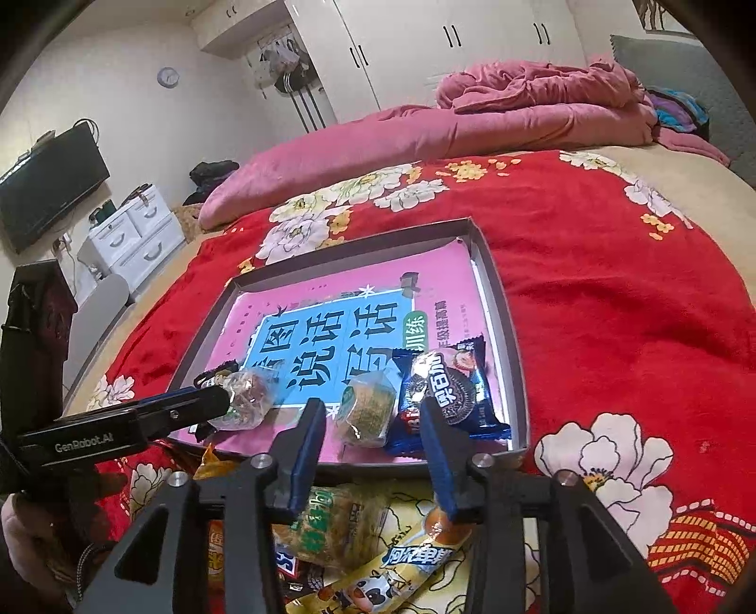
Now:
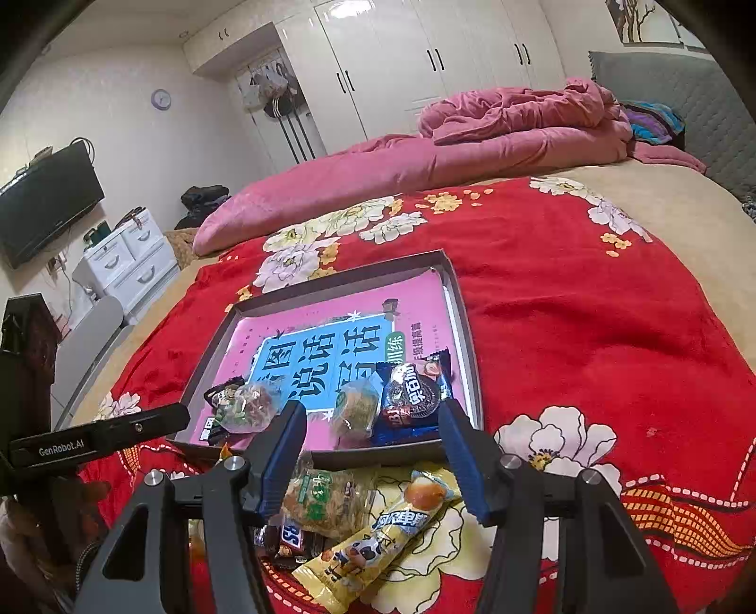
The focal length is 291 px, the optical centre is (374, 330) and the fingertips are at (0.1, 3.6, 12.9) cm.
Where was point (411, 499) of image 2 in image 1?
[433, 531]
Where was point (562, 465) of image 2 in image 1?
[616, 488]
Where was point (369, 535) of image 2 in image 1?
[379, 572]
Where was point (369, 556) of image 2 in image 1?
[377, 600]
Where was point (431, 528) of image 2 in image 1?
[454, 561]
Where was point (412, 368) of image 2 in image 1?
[439, 358]
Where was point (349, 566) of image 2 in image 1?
[352, 609]
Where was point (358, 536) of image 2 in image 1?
[364, 572]
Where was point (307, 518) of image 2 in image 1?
[301, 548]
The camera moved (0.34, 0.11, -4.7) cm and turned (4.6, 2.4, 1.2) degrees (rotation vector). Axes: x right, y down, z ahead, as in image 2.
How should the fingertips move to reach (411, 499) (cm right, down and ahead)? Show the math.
Same point in image 1: (433, 531)
Lens distortion: too large to triangulate
Depth ≈ 14.8 cm
Right of the camera ≈ 2.2 cm
Down from the camera ≈ 9.9 cm
From the fingertips = (right, down, depth) - fingertips = (2.2, 9.9, 14.8) - (0.1, 3.6, 12.9) = (2.1, 6.3, 1.9) cm
Would the fingertips close on that exact spot? no
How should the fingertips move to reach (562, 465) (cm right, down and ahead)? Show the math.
Same point in image 1: (616, 488)
Lens distortion: too large to triangulate
Depth ≈ 13.6 cm
Right of the camera ≈ 11.5 cm
Down from the camera ≈ 8.3 cm
From the fingertips = (right, down, depth) - fingertips = (11.5, 8.3, 13.6) - (0.1, 3.6, 12.9) = (11.4, 4.7, 0.7) cm
Would the fingertips close on that exact spot? no
